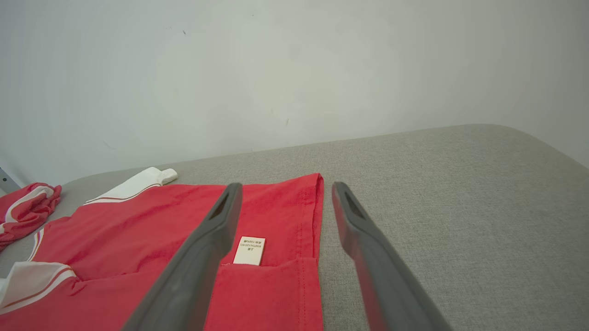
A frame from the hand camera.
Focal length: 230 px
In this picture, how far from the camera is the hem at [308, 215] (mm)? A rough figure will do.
254 mm
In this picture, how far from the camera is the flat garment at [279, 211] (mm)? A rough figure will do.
270 mm
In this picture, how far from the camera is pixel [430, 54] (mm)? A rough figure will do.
472 mm
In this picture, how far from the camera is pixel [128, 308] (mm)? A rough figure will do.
198 mm
